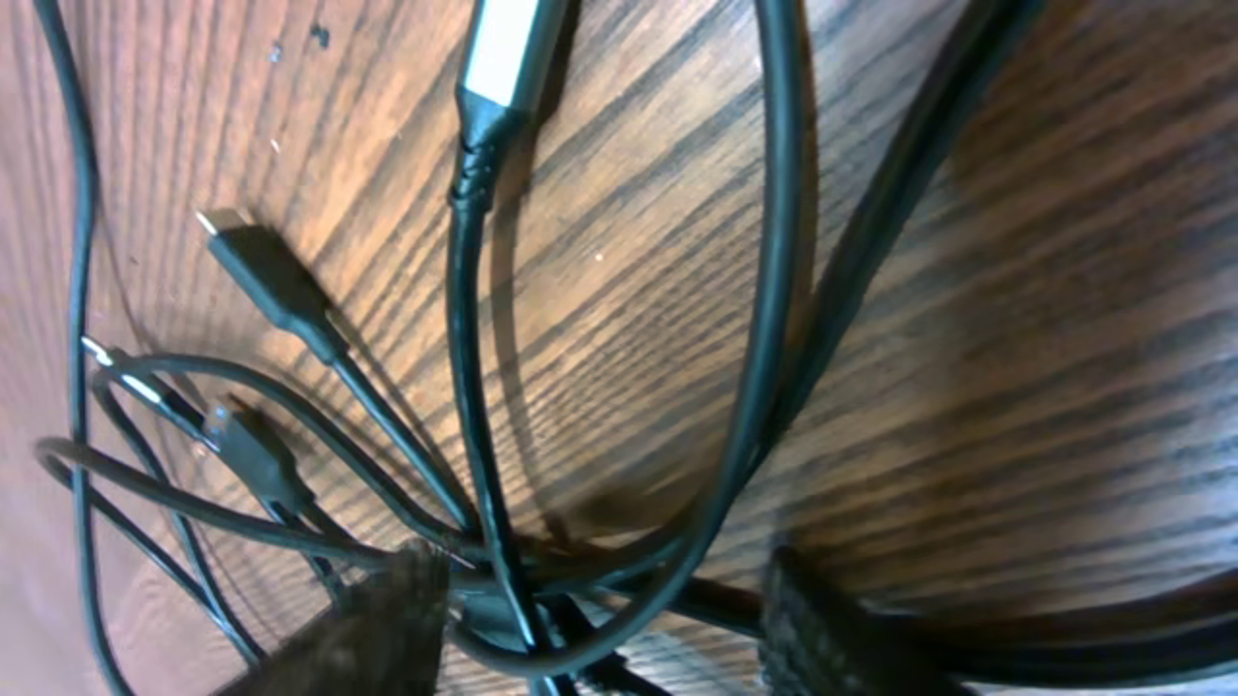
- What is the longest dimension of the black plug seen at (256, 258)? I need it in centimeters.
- 4.2 centimetres.
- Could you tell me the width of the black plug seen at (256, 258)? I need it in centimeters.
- 1.3 centimetres.
